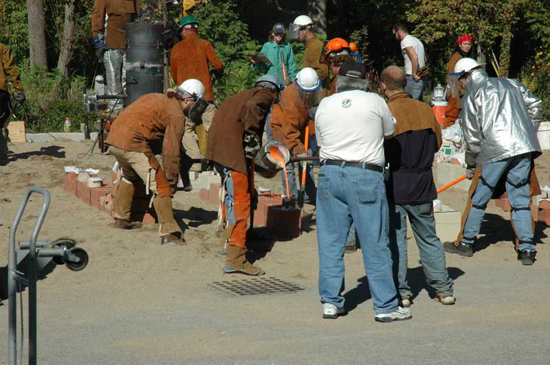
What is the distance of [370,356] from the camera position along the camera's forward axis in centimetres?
922

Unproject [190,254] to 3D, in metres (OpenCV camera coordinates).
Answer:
(-0.78, 0.67, 14.53)

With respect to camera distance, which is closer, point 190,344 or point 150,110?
point 190,344

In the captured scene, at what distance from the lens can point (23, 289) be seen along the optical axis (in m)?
12.6

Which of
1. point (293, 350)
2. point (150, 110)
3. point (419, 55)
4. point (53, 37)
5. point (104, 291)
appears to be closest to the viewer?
point (293, 350)

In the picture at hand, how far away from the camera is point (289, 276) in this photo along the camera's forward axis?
13.7m

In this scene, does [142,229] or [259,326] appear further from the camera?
[142,229]

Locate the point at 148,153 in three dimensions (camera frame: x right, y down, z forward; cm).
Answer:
(-120, -28, 1501)

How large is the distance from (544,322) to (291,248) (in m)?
4.89

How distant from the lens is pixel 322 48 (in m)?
19.9

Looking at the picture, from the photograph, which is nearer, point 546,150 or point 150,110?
point 150,110

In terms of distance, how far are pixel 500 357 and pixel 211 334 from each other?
6.45ft

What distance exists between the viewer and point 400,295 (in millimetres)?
11498

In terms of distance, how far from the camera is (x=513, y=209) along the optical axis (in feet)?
48.8

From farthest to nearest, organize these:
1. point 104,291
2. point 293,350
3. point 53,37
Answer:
1. point 53,37
2. point 104,291
3. point 293,350

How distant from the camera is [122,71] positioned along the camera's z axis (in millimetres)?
22952

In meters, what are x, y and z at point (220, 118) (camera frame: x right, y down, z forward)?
(-0.48, -0.57, 13.82)

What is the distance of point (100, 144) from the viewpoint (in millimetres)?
23373

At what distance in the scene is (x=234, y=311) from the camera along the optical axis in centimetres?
1134

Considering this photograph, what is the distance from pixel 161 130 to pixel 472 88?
299 centimetres

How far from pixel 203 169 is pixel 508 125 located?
7844 mm

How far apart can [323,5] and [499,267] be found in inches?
986

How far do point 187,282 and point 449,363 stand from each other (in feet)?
15.0
